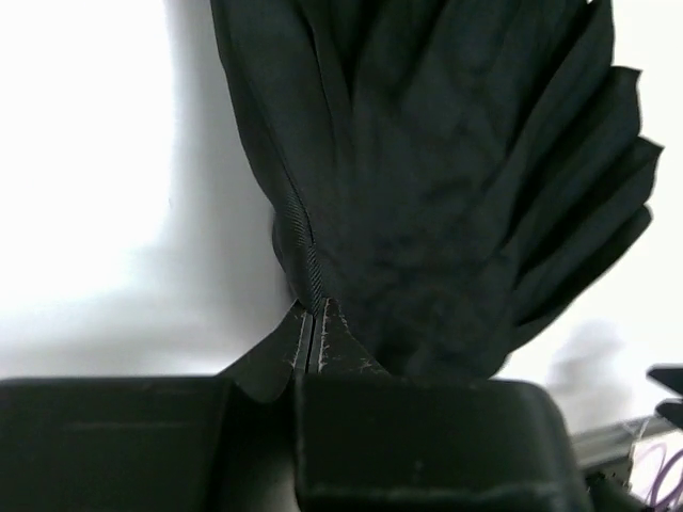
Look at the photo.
Between the point at (366, 35) and the point at (548, 189), the one that lies farther from the camera is the point at (548, 189).
In camera coordinates, the point at (616, 184) has a depth of 333 millimetres.
The camera sees the point at (171, 305) at a depth of 242 millimetres.
In this image, the depth of the point at (172, 284) is roughly 240 millimetres.
The range from the camera to the point at (127, 149) is 217 millimetres.
